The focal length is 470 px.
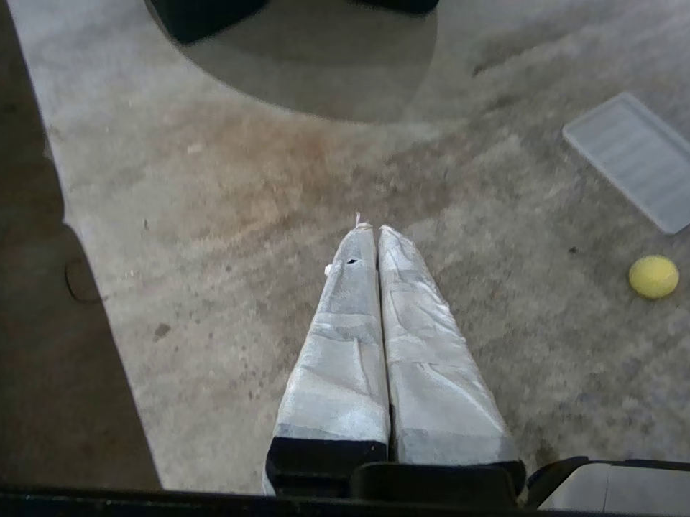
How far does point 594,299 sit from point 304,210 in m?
0.496

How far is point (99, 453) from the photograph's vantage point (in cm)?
62.0

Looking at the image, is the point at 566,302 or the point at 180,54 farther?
the point at 180,54

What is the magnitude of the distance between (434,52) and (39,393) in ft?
3.084

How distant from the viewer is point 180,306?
2.341ft

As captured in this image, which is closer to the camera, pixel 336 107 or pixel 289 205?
pixel 289 205

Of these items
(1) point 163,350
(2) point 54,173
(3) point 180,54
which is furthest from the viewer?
(3) point 180,54

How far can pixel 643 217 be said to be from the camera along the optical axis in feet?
2.699

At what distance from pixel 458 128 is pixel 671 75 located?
485mm

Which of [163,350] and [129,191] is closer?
[163,350]

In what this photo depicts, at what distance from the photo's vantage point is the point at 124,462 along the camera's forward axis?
618mm

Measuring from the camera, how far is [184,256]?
2.462 feet

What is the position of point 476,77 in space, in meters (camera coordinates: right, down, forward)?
(0.264, -0.364, 0.947)

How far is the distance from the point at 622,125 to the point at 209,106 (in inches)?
31.33

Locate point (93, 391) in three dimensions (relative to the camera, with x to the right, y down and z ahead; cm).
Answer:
(-36.6, 19.3, 65.4)

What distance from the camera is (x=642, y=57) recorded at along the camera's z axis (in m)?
0.994

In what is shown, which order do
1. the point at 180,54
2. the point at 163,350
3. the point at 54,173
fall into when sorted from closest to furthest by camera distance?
the point at 163,350 < the point at 54,173 < the point at 180,54

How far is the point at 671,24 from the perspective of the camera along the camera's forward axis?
1.045 metres

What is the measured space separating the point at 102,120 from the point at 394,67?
580mm

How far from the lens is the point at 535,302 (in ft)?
2.448

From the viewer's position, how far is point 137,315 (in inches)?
27.74

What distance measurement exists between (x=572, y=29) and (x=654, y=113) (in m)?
0.260

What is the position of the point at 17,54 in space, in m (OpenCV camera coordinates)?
(-0.667, -0.415, 0.921)
